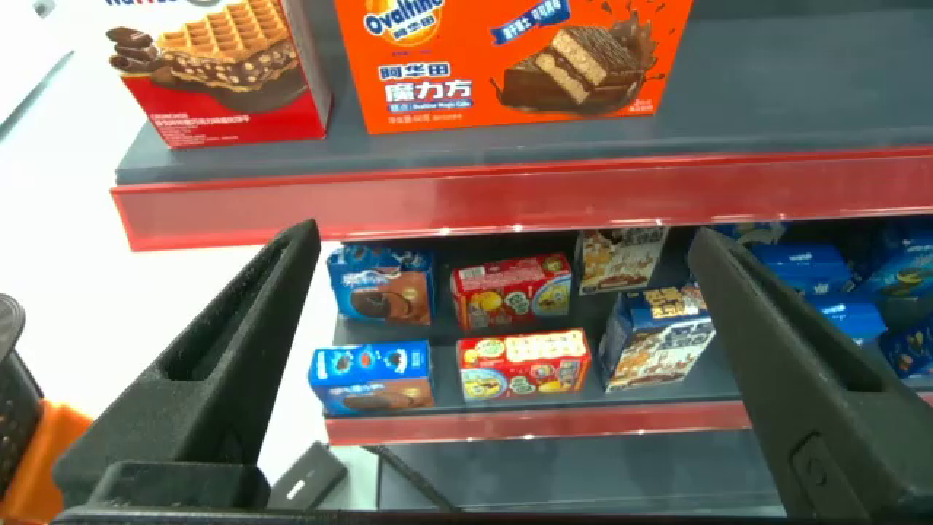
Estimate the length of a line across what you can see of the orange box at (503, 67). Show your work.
True span ≈ 16.5 cm
Edges: (352, 67), (669, 67)
Apparent span = 669 - 352 = 317 px
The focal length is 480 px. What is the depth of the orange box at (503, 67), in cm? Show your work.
Distance from the camera = focal length * true span / apparent span = 480 * 16.5 / 317 = 25.0 cm
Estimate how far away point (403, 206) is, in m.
0.271
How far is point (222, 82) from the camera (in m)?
0.246
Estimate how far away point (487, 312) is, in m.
0.513
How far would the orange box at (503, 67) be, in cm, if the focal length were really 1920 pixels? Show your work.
Distance from the camera = focal length * true span / apparent span = 1920 * 16.5 / 317 = 99.9 cm
